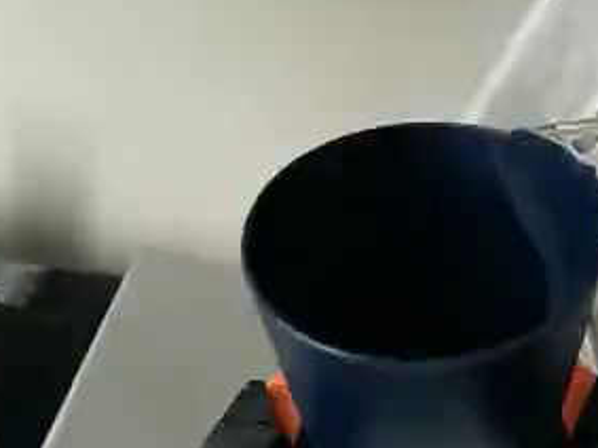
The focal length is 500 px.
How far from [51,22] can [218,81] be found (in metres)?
0.131

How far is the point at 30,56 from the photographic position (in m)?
0.508

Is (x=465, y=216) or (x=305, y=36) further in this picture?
(x=305, y=36)

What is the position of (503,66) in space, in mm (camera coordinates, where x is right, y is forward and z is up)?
(172, 413, 135)

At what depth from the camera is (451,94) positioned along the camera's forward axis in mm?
459

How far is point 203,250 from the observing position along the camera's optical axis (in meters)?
0.635

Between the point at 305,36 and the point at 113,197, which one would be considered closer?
the point at 305,36

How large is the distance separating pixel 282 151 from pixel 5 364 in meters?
0.288

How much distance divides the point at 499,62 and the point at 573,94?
0.070 m

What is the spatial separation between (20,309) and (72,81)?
0.203 meters

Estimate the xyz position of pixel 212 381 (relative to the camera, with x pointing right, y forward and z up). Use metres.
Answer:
(-0.070, 0.451, -0.134)

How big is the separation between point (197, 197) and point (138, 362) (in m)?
0.196

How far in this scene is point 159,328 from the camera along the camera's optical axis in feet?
1.564

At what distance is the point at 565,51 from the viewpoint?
38.8 cm

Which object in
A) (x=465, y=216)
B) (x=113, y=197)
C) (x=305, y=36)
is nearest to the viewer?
(x=465, y=216)

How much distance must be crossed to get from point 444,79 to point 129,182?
0.337 meters

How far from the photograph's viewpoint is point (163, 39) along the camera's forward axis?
0.477m

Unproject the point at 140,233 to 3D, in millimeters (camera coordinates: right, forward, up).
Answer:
(-169, 630, -13)

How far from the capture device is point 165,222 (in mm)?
615

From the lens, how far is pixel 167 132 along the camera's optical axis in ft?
1.763

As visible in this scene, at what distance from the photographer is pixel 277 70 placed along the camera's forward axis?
0.476 metres

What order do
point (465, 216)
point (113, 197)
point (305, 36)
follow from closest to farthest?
point (465, 216)
point (305, 36)
point (113, 197)
